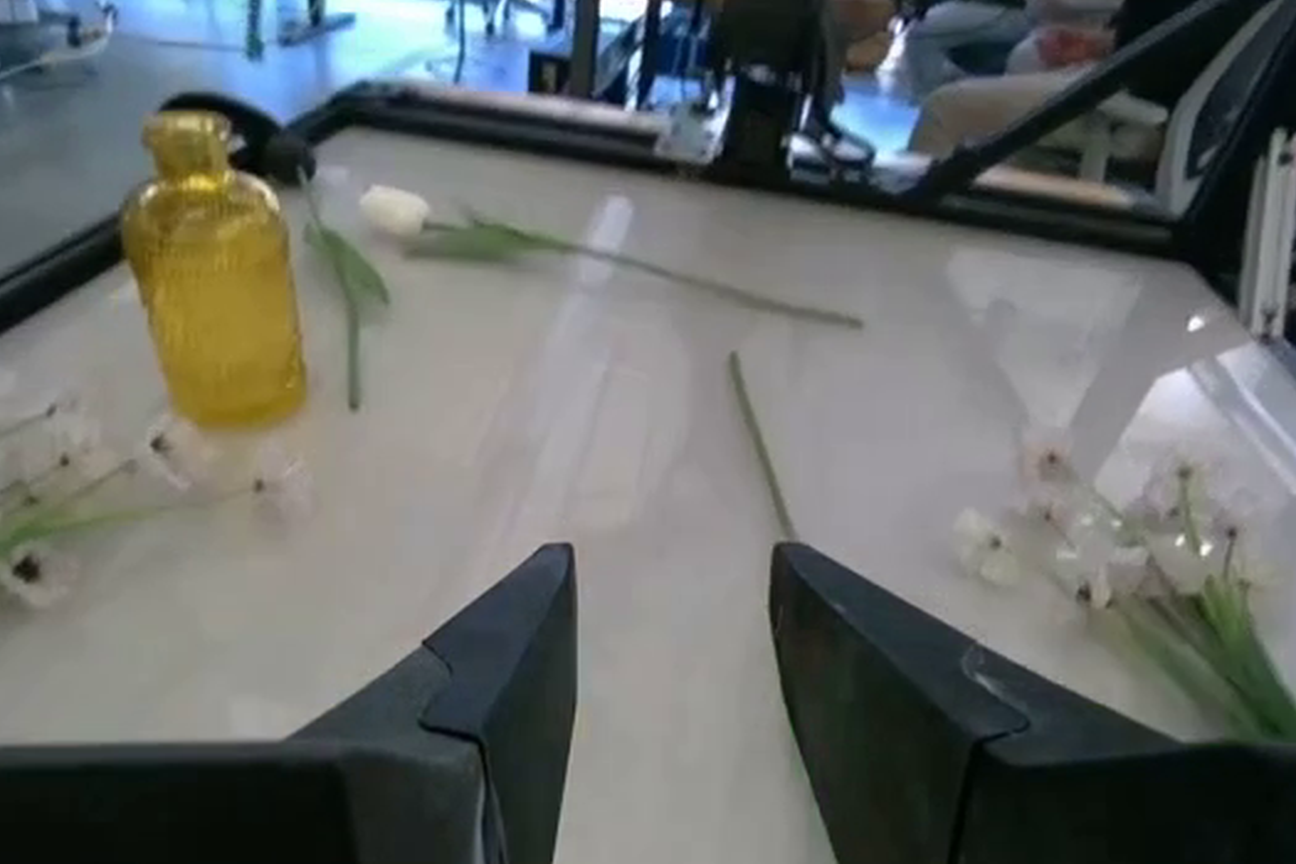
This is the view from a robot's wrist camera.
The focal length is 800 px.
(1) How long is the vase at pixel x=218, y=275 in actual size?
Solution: 13.3 cm.
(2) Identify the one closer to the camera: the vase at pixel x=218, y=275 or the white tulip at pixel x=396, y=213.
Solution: The vase.
